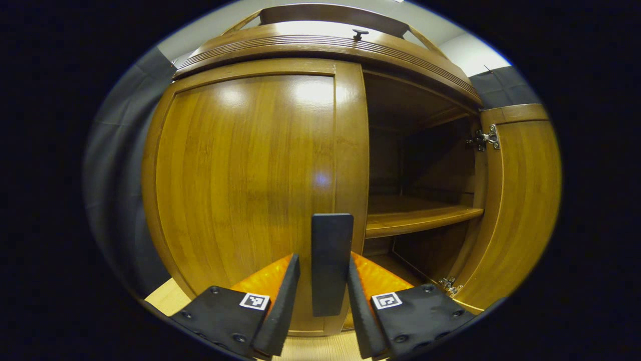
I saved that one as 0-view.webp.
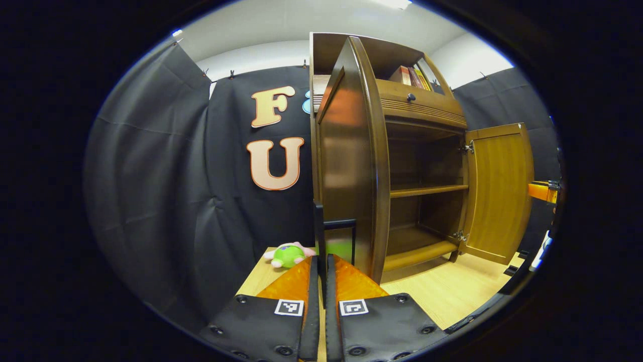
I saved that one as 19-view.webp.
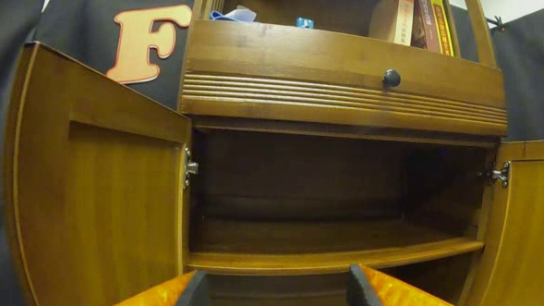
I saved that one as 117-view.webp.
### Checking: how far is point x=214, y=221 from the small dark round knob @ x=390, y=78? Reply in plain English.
~52.8 cm

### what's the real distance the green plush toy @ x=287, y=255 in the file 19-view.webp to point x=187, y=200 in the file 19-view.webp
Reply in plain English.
Just about 57.5 cm.

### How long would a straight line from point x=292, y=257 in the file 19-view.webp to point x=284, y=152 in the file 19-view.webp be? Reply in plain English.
roughly 58.5 cm

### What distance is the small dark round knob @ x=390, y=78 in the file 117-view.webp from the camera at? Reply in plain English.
Roughly 36.9 cm.

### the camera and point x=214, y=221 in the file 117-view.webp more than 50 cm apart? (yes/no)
Yes

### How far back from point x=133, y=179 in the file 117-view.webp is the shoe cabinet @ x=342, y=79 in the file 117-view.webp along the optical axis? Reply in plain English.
15.3 cm, approximately.

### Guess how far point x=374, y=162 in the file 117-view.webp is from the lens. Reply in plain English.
Approximately 77.5 cm.

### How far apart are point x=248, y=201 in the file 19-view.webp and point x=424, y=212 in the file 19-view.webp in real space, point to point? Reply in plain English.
Close to 98.4 cm.

